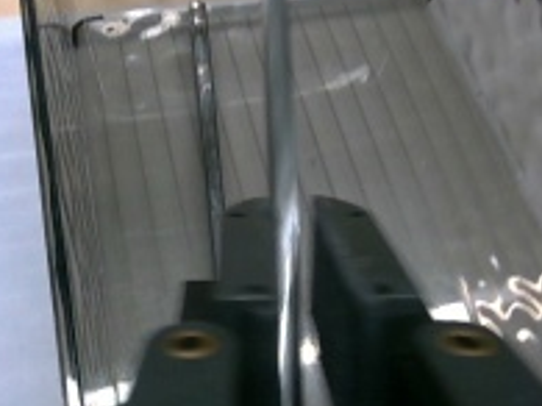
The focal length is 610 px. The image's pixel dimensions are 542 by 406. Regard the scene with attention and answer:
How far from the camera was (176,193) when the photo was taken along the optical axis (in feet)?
0.653

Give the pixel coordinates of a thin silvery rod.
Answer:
(276, 82)

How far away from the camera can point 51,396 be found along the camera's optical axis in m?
0.166

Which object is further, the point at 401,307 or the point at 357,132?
the point at 357,132

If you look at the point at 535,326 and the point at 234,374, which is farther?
the point at 535,326

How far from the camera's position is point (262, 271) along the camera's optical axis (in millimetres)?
83

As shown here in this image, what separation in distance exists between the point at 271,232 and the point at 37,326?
0.112m

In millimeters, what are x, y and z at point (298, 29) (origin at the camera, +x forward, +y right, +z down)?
(240, 11, -69)

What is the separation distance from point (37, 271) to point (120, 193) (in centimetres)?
3.6

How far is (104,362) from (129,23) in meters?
0.132

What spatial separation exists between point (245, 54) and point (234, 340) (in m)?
0.176

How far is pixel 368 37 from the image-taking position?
9.54 inches

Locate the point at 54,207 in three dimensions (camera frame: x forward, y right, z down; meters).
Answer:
(0.113, -0.041, 0.001)

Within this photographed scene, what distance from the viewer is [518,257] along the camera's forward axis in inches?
7.98

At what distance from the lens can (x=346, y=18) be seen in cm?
24.6

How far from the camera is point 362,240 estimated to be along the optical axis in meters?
0.089

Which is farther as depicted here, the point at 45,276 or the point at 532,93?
the point at 532,93

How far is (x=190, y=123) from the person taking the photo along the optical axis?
213 mm
